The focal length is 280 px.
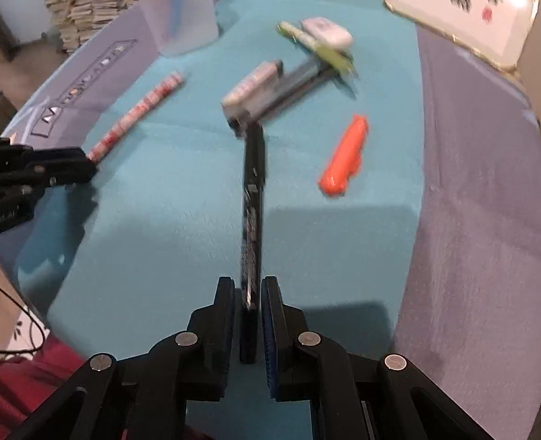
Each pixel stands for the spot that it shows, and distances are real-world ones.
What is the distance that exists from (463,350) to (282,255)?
0.116 metres

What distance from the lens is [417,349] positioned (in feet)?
0.382

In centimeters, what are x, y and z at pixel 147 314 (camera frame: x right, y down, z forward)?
(-6.3, 5.0, 13.0)

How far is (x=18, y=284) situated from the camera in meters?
0.137

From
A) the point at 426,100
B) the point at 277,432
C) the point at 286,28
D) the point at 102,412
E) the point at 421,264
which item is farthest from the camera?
the point at 286,28

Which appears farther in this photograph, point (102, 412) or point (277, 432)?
point (277, 432)

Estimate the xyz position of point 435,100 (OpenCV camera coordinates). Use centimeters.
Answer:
(13.8, -9.6, 18.8)

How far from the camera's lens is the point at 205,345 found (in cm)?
7.6

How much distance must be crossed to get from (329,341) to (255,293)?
0.058 meters

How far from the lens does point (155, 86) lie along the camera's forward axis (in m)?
0.208

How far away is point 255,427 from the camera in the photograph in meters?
0.104

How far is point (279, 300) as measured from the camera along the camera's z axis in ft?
0.332

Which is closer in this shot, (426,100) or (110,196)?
(110,196)

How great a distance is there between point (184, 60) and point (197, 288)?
0.208 meters

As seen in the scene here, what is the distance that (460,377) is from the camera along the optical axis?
106mm

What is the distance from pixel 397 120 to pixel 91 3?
4.550ft

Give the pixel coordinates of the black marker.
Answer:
[252,221]

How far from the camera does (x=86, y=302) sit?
13.3 centimetres
